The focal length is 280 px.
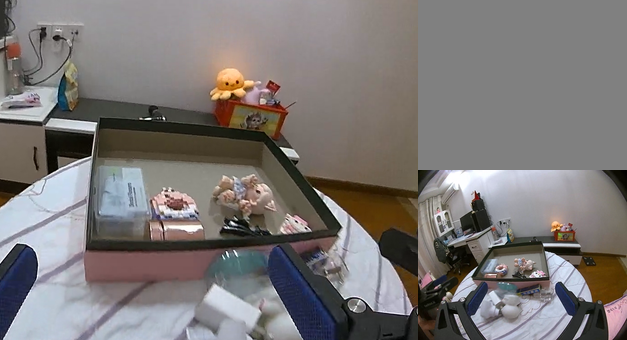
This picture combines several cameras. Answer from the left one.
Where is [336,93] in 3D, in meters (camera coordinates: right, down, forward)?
(0.829, -0.462, 1.606)

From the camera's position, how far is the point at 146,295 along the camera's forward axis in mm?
235

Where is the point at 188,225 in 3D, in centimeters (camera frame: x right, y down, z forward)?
(-1.8, 5.2, 26.1)

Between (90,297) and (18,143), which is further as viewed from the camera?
(18,143)

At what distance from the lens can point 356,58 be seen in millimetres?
1490

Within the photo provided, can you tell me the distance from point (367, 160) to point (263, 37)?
4.256ft

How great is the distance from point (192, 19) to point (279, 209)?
1.158m

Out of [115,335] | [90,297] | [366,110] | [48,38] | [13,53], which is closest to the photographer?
[115,335]

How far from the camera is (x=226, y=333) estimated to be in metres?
0.178

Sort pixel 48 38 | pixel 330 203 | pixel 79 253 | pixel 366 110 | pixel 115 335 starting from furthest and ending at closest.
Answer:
pixel 366 110 > pixel 48 38 > pixel 330 203 > pixel 79 253 > pixel 115 335

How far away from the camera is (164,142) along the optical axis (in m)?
0.429

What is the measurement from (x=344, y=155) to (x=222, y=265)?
1.932 m

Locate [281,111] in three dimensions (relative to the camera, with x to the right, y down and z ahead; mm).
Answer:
(367, -287, 1347)

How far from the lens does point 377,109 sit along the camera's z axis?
1725 millimetres

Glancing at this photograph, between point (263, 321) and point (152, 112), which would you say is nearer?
point (263, 321)

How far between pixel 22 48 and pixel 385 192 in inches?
114.42

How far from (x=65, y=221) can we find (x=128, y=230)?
0.075 m

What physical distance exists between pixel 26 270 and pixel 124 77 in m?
1.387

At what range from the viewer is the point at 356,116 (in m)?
1.723

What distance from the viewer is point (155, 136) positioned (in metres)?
0.420

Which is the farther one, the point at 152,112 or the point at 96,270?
the point at 152,112

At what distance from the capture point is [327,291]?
0.080 meters

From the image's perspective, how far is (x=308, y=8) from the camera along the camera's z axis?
128.6cm
